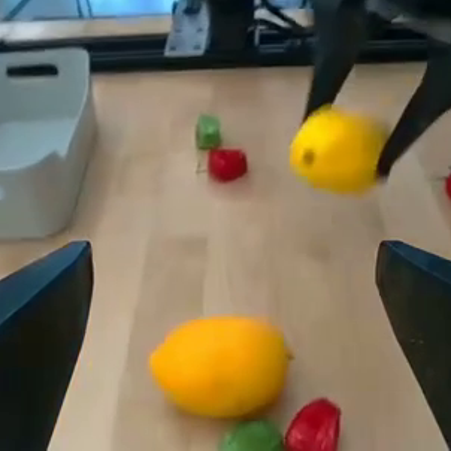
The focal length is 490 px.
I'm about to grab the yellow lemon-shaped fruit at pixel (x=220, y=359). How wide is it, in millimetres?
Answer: 52 mm
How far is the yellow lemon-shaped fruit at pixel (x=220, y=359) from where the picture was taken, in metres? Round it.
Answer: 0.25 m
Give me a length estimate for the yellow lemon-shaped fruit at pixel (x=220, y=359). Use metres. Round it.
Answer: 0.07 m
